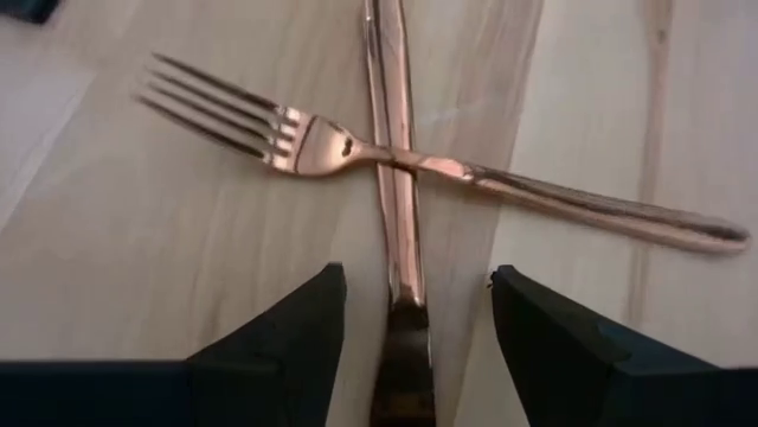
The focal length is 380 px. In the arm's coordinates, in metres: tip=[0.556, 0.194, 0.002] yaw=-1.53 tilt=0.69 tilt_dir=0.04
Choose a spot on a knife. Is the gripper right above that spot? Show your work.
Knife: pixel (397, 178)
Where the gripper would land: (419, 281)
Offset right in the image ≈ -0.006 m
Offset up in the image ≈ 0.028 m
Image right, in the arm's axes = (cos(yaw), sin(yaw)) = (cos(-1.53), sin(-1.53)) = (0.041, -0.999)
Image up, in the arm's axes = (-sin(yaw), cos(yaw)) = (0.999, 0.041)
Move = offset right × image right + offset up × image up = -0.006 × (0.041, -0.999) + 0.028 × (0.999, 0.041) = (0.028, 0.007) m
New position = tip + move = (0.556, 0.194) + (0.028, 0.007) = (0.584, 0.201) m
Distance to move = √(0.028² + 0.007²) = 0.029 m
Lined up (within 0.02 m)? 0.029 ≥ 0.02, so no
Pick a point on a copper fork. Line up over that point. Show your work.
Copper fork: pixel (357, 147)
Where the gripper would land: (419, 281)
Offset right in the image ≈ -0.018 m
Offset up in the image ≈ 0.037 m
Image right, in the arm's axes = (cos(yaw), sin(yaw)) = (cos(-1.53), sin(-1.53)) = (0.041, -0.999)
Image up, in the arm's axes = (-sin(yaw), cos(yaw)) = (0.999, 0.041)
Move = offset right × image right + offset up × image up = -0.018 × (0.041, -0.999) + 0.037 × (0.999, 0.041) = (0.036, 0.019) m
New position = tip + move = (0.556, 0.194) + (0.036, 0.019) = (0.592, 0.213) m
Distance to move = √(0.036² + 0.019²) = 0.041 m
Already lined up (within 0.02 m)? 0.041 ≥ 0.02, so no
